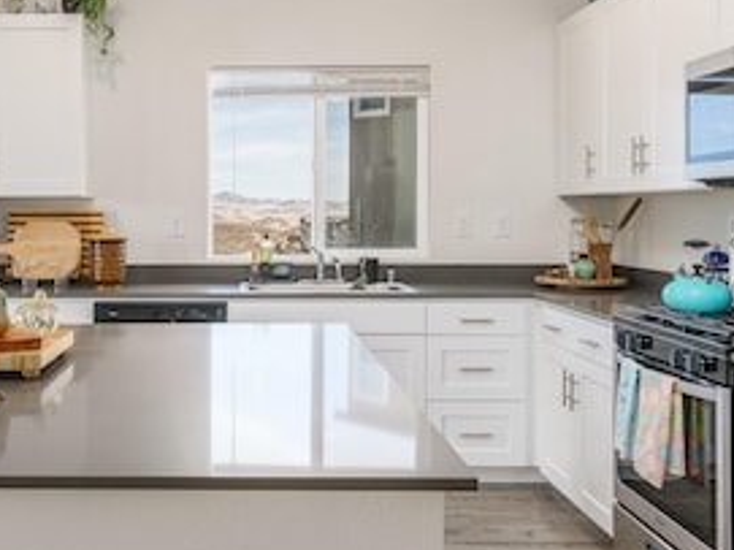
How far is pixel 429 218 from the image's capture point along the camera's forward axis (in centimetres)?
516

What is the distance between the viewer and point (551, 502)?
4.41 metres

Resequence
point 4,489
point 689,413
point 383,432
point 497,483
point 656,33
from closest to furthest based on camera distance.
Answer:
point 4,489 → point 383,432 → point 689,413 → point 656,33 → point 497,483

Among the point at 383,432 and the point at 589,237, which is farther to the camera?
the point at 589,237

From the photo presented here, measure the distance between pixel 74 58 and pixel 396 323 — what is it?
6.74ft

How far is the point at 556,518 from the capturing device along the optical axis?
164 inches

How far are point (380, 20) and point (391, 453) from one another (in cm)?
401

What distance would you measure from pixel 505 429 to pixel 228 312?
141 centimetres

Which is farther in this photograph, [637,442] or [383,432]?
[637,442]

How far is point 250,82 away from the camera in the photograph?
5.06 m

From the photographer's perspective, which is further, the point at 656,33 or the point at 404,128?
the point at 404,128

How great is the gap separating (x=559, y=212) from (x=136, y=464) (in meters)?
4.15

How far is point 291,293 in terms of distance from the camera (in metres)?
4.50

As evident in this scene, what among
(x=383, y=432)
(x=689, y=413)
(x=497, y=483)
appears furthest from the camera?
(x=497, y=483)

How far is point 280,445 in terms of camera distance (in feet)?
4.71

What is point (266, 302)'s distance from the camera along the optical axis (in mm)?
4423

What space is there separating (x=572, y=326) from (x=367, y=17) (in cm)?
202

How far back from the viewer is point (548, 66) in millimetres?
5179

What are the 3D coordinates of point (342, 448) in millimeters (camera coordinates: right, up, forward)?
(-39, -258, 1430)

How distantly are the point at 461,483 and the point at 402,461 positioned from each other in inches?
4.9

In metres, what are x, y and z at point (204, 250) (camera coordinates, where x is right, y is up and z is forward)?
(-0.87, 0.13, 5.04)

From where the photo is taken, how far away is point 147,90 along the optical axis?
496 cm

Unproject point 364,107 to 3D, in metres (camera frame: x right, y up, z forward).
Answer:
(-0.03, 0.89, 5.14)
